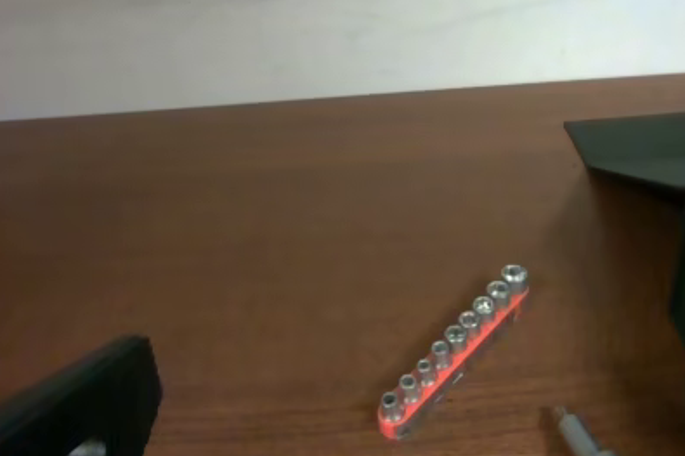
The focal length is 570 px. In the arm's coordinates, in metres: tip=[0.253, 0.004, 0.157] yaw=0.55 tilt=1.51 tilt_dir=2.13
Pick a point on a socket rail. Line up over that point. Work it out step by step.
Socket rail: pixel (458, 351)
Where the gripper would land: below the image
Gap right in the image ≈ 0.007 m
Gap up in the image ≈ 0.141 m
Image right, in the arm's axes = (cos(yaw), sin(yaw)) = (cos(0.55), sin(0.55)) = (0.853, 0.523)
Image up, in the arm's axes = (-sin(yaw), cos(yaw)) = (-0.523, 0.853)
Move = gap right * image right + gap up * image up = 0.007 * (0.853, 0.523) + 0.141 * (-0.523, 0.853) = (-0.068, 0.124) m
New position = tip + move = (0.253, 0.004) + (-0.068, 0.124) = (0.185, 0.128) m
Length of the move = sqrt((-0.068)^2 + 0.124^2) = 0.141 m
Lined up already (within 0.02 m)? 0.141 >= 0.02, so no
